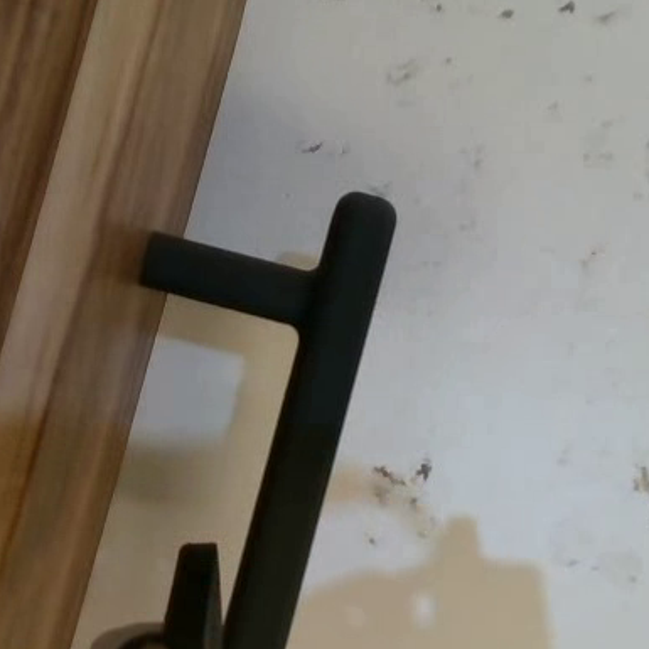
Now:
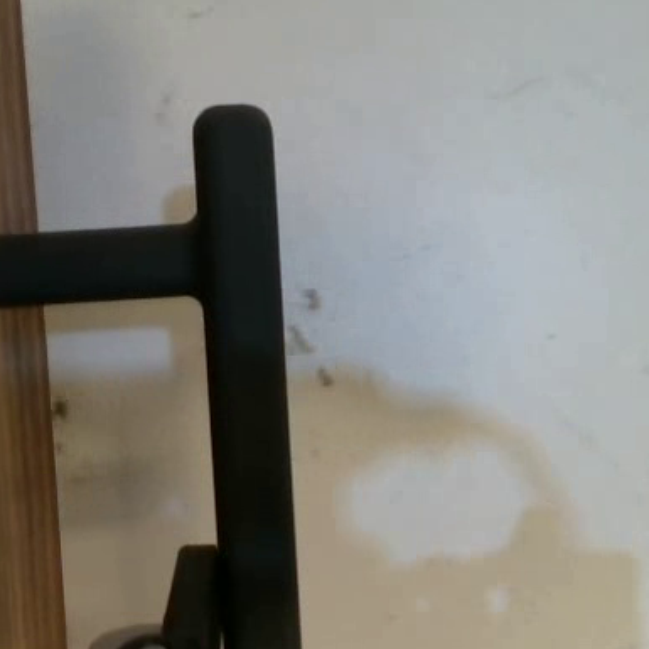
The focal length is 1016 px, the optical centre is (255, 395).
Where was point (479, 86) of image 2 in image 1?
out of view
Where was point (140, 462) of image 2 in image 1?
[479, 537]
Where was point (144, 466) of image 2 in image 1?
[481, 540]
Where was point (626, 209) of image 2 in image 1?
out of view
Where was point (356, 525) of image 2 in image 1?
out of view
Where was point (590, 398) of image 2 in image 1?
out of view
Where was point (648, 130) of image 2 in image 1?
out of view
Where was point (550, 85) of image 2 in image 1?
out of view
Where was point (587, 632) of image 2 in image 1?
out of view
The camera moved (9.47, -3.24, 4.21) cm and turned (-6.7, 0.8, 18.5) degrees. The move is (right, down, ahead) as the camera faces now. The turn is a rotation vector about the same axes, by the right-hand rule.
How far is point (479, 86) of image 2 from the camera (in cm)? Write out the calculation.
Match in image 1: out of view, so can't triangulate
Depth ≈ 25.2 cm
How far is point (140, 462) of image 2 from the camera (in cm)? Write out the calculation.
Match in image 1: (479, 537)
Lens distortion: small
Without the rotation = (479, 537) rotated by (6.7, -0.8, -18.5) degrees = (477, 344)
Disparity in x = 477 - 140 = 337 px
Pixels from centre = 477 - 255 = 222 px
Depth = (focal length × move right - pixels from centre × move ahead) / disparity = (1016 × 9.47 - 222 × 4.21) / 337 = (9621.52 - 934.62) / 337 = 8686.9 / 337 = 25.8 cm
